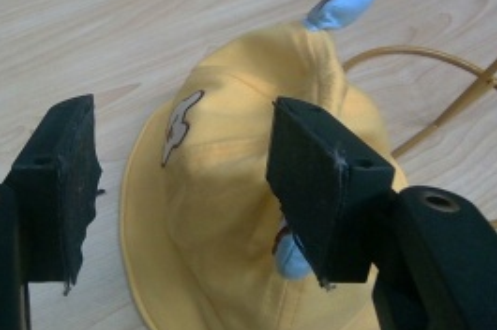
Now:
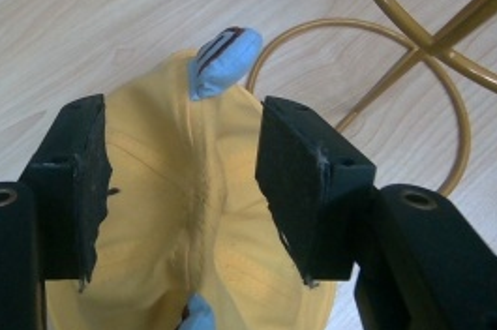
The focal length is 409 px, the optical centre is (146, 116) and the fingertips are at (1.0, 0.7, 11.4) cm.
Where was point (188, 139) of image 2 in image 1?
[310, 56]
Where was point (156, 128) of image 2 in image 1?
[272, 63]
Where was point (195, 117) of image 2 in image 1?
[317, 40]
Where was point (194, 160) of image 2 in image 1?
[317, 73]
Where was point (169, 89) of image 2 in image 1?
[286, 28]
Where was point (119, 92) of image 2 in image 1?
[231, 43]
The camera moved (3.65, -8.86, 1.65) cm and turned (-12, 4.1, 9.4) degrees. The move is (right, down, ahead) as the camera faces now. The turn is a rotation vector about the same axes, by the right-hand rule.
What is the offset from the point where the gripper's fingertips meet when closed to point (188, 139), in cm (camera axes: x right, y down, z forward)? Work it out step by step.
Same point in image 1: (310, 56)
Lens distortion: small
With the camera's turn undone = (310, 56) rotated by (12, -4.1, -9.4) degrees = (266, -58)
Shift in y = -58 - 139 = -197 px
Pixels from centre = -58 - 116 = -174 px
Depth = (focal length * move down - pixels from centre * move ahead) / shift = (409 * (-8.86) - (-174) * 1.65) / (-197) = (-3623.74 - (-287.1)) / (-197) = -3336.64 / (-197) = 16.9 cm
Right of the camera = (x - centre x) * depth / focal length = (188 - 146) * 16.9 / 409 = 1.7 cm
Down from the camera = (y - centre y) * depth / focal length = (139 - 116) * 16.9 / 409 = 1.0 cm
Offset = (right, down, depth) - fingertips = (1.7, 1.0, 16.9) - (1.0, 0.7, 11.4) = (0.7, 0.3, 5.5) cm
Is that point where the fingertips would close? no
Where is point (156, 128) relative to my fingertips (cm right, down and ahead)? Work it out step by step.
Same point in image 1: (272, 63)
Lens distortion: small
With the camera's turn undone = (272, 63) rotated by (12, -4.1, -9.4) degrees = (229, -44)
Shift in y = -44 - 128 = -172 px
Pixels from centre = -44 - 116 = -160 px
Depth = (focal length * move down - pixels from centre * move ahead) / shift = (409 * (-8.86) - (-160) * 1.65) / (-172) = (-3623.74 - (-264)) / (-172) = -3359.74 / (-172) = 19.5 cm
Right of the camera = (x - centre x) * depth / focal length = (156 - 146) * 19.5 / 409 = 0.5 cm
Down from the camera = (y - centre y) * depth / focal length = (128 - 116) * 19.5 / 409 = 0.6 cm
Offset = (right, down, depth) - fingertips = (0.5, 0.6, 19.5) - (1.0, 0.7, 11.4) = (-0.5, -0.1, 8.1) cm
Is that point where the fingertips would close? no
